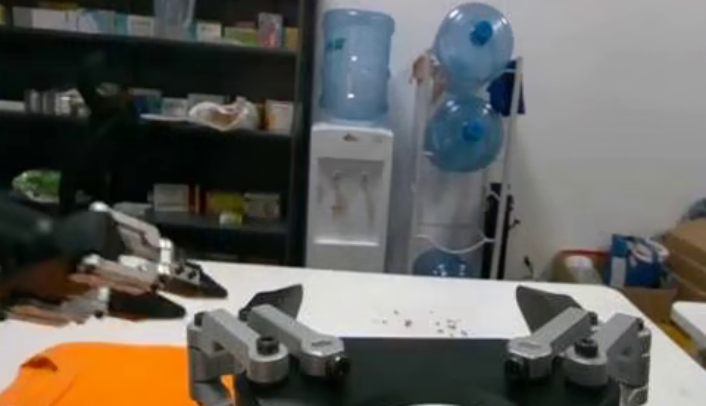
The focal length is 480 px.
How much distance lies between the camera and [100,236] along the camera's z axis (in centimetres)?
27.0

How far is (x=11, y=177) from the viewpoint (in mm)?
2077

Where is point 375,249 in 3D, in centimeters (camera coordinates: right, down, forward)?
(9.0, 17.4, 183.4)

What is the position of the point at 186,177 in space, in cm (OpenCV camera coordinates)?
(-70.2, -11.1, 208.8)

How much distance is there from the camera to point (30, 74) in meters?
2.057

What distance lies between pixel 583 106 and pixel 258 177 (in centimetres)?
145.3

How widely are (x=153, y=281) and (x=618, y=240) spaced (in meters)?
2.209

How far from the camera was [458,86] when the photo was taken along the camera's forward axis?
1.717 meters

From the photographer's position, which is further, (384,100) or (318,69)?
(318,69)

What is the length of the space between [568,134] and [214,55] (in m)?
1.570

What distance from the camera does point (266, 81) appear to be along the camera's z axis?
2.040m

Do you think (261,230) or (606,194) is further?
(606,194)

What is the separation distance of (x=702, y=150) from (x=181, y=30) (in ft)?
7.456

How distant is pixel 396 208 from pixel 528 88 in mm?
781

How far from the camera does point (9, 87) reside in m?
2.063

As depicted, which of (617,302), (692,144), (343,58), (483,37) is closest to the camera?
(617,302)

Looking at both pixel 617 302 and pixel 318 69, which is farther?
pixel 318 69

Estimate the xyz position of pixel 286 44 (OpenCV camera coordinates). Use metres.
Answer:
(-0.266, -0.634, 1.923)

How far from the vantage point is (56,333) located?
0.550 meters

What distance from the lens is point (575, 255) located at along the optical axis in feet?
6.919

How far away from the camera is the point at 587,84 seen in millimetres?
2015

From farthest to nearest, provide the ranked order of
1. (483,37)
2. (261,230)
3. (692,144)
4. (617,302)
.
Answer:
(692,144) → (261,230) → (483,37) → (617,302)

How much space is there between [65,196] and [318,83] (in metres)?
0.994
